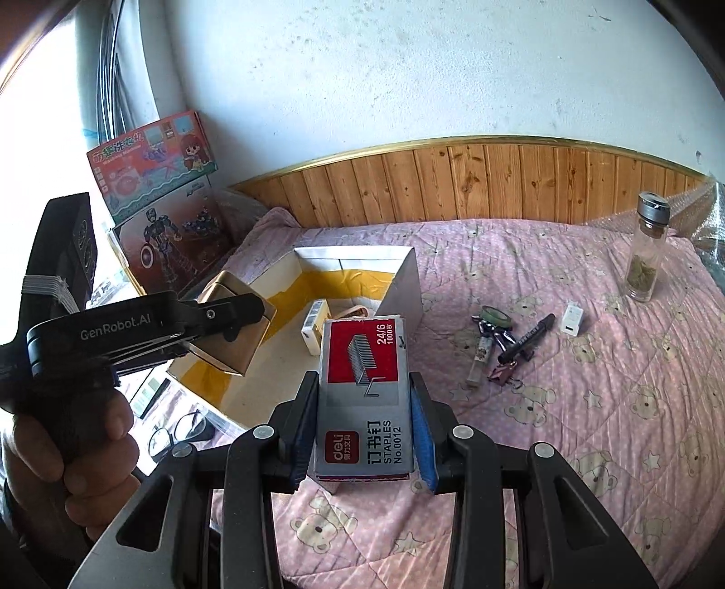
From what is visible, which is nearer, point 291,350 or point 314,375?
point 314,375

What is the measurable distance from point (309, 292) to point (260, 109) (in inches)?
26.32

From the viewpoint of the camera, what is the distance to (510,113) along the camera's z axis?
1.529ft

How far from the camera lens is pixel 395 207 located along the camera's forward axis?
75.3cm

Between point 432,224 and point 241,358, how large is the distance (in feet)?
2.134

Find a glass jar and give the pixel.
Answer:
(646, 254)

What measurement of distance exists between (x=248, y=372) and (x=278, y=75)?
820mm

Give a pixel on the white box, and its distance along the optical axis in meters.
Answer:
[403, 281], 0.346 meters

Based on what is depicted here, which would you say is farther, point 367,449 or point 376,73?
point 376,73

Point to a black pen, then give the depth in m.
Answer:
[528,338], 0.321 m

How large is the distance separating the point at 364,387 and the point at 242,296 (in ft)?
0.319

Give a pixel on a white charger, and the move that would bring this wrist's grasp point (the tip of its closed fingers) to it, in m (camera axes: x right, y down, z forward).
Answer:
[571, 320], offset (0.298, -0.018, 0.187)

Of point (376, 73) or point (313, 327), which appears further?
point (376, 73)

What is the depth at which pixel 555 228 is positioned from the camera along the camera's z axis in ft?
1.802

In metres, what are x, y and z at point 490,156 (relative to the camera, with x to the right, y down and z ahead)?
(0.312, -0.367, 0.555)

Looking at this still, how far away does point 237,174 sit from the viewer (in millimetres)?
888

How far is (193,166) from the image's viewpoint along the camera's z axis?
78.8 cm

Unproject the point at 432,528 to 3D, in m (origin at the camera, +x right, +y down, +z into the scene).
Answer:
(0.065, 0.204, 0.191)

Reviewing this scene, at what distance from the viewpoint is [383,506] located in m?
0.221

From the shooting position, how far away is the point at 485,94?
0.464m

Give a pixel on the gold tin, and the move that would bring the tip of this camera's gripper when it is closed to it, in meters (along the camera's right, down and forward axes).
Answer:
(239, 355), offset (-0.075, -0.007, 0.026)

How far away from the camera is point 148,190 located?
0.643 metres
